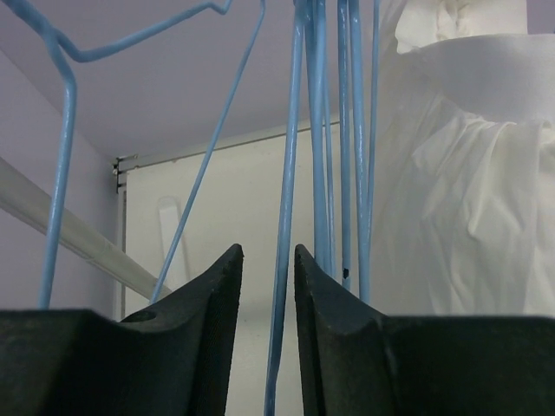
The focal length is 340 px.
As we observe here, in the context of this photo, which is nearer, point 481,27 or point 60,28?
point 481,27

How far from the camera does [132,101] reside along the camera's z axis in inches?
21.55

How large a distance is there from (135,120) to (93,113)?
6.5 cm

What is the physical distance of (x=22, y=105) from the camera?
0.465 m

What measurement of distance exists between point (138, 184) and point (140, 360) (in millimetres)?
623

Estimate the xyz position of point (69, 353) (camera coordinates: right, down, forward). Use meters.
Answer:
(-0.022, 0.015, 0.034)

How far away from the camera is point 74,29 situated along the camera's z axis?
1.409 feet

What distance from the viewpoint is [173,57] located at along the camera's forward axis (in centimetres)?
49.0

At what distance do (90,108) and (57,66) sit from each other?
0.093 meters

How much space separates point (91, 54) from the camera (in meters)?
0.460

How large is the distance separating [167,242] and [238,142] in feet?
0.738

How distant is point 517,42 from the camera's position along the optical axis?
142 mm

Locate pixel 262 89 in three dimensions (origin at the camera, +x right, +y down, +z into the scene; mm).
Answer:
(-35, -206, 573)

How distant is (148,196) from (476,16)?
1.755 ft

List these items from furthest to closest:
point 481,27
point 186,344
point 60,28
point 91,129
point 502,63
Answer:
point 91,129, point 60,28, point 481,27, point 502,63, point 186,344

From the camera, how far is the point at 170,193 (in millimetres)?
599

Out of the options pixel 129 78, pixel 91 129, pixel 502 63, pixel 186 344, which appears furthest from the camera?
pixel 91 129

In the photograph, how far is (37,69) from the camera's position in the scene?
1.545ft

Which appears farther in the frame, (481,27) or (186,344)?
(481,27)

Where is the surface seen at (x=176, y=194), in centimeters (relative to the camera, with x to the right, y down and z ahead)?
(-18.8, -2.9, 59.6)

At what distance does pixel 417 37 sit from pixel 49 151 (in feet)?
1.700

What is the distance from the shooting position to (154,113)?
577 mm
